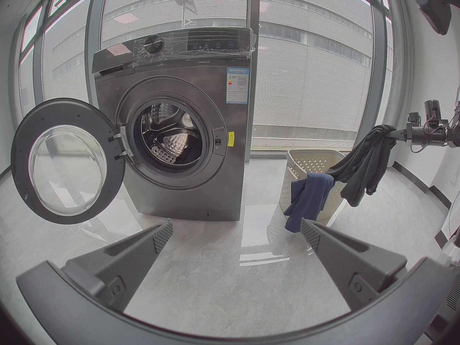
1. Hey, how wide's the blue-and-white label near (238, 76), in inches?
Roughly 2.6 in.
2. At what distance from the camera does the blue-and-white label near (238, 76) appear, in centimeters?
Roughly 37.9 cm.
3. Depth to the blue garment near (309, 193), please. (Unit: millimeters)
Roughly 507 mm.
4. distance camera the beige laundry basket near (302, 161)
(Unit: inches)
Roughly 29.7 in.
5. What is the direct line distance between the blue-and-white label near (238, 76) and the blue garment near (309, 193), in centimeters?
Roughly 51.0 cm.
